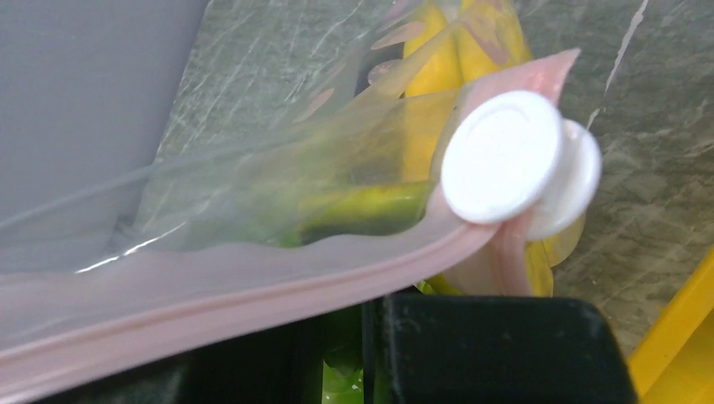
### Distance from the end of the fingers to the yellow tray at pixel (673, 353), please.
Around 16.5 centimeters.

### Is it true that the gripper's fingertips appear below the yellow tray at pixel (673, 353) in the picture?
No.

